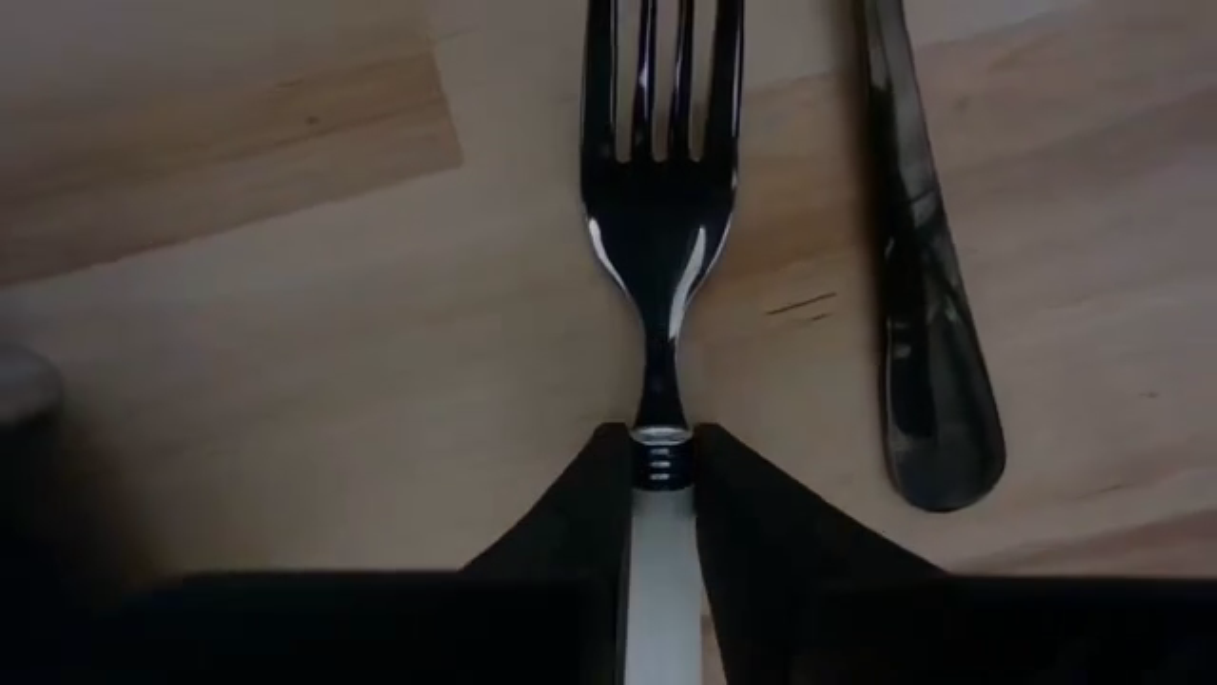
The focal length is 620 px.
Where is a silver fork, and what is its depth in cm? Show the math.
Location: (656, 198)
Endpoints: (592, 240), (721, 246)
Span in the image = √((721 − 592)² + (246 − 240)²) = 129 px
True span ≈ 1.8 cm
Distance from the camera = focal length × true span / span in the image = 620 × 1.8 / 129 = 8.7 cm
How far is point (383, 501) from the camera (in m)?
0.103
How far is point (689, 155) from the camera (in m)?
0.083
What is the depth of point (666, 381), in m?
0.095
